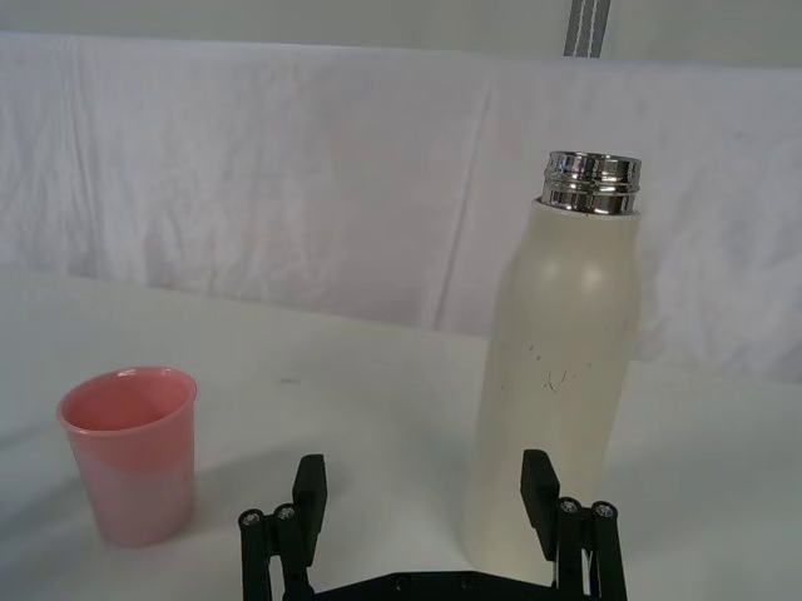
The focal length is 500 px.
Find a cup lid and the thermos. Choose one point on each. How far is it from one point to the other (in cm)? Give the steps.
Cup lid: pixel (129, 451), depth ~ 24.7 cm
Thermos: pixel (559, 376), depth ~ 21.8 cm
Offset across the image ~ 21.2 cm
Depth offset = 24.7 - 21.8 = 2.9 cm
Total distance = sqrt(offset across the image**2 + depth offset**2) = sqrt(21.2**2 + 2.9**2) = 21.4 cm
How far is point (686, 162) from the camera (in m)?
0.524
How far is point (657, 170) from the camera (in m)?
0.533
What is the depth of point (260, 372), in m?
0.468
